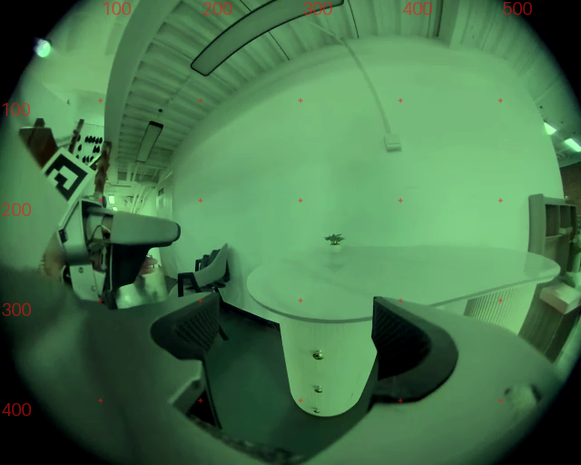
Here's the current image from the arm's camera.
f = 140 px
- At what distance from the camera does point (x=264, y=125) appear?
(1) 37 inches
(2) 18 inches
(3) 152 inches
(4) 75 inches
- 1
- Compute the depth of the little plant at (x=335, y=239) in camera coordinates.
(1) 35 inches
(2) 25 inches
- 2
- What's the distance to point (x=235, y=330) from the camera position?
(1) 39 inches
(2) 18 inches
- 1
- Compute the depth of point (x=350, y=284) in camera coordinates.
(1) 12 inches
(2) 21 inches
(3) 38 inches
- 1
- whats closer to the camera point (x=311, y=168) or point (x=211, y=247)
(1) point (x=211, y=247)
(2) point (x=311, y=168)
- 2
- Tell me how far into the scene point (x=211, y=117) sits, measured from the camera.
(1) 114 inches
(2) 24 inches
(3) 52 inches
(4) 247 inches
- 3
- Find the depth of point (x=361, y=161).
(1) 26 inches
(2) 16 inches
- 1
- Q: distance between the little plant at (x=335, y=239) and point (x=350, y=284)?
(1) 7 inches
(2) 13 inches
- 2
